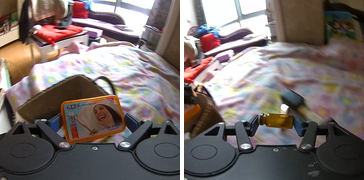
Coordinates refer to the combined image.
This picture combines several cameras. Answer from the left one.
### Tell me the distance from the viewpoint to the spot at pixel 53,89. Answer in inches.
about 10.4 inches

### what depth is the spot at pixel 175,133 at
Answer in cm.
about 6.0 centimetres

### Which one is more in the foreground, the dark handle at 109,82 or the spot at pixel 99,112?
the spot at pixel 99,112

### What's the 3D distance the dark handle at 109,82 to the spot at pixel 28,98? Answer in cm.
about 31.2 centimetres

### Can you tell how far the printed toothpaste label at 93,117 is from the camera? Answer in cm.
about 13.2 centimetres

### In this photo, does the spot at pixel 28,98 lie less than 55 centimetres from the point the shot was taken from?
yes

